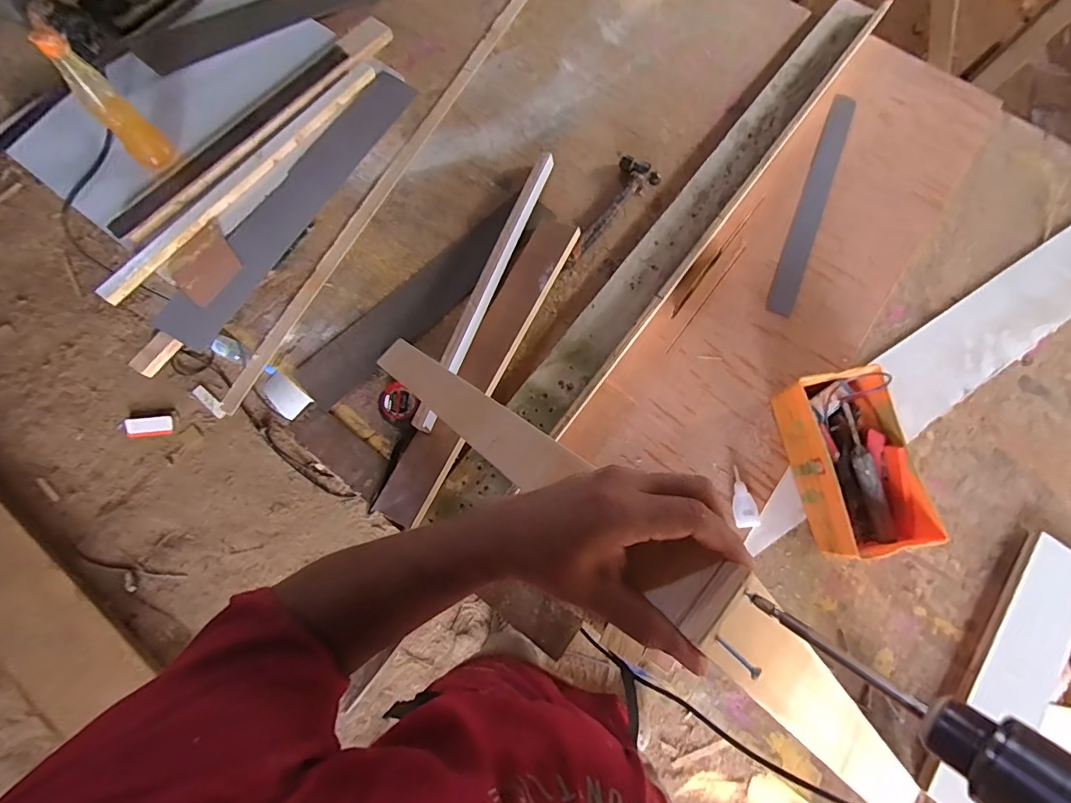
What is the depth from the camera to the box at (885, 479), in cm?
64.7
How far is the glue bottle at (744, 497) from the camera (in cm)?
67.1
